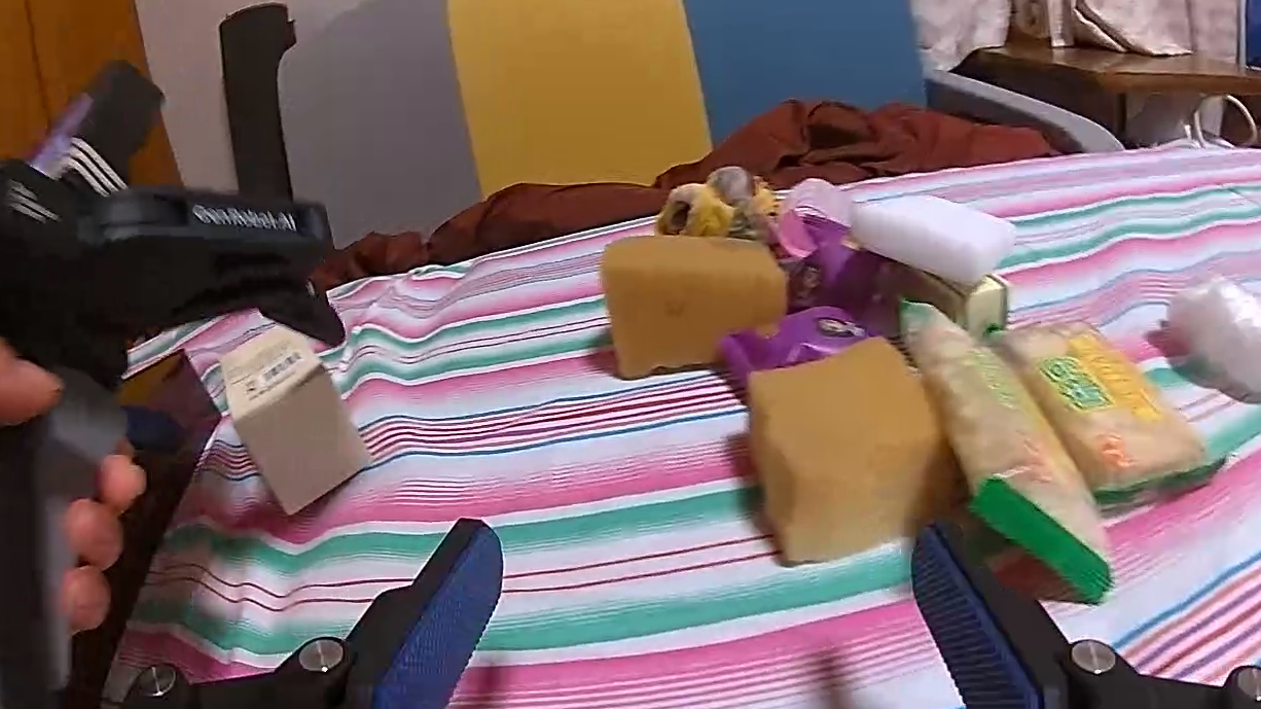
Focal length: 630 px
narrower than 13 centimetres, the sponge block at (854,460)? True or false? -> True
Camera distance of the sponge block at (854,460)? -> Looks like 174 millimetres.
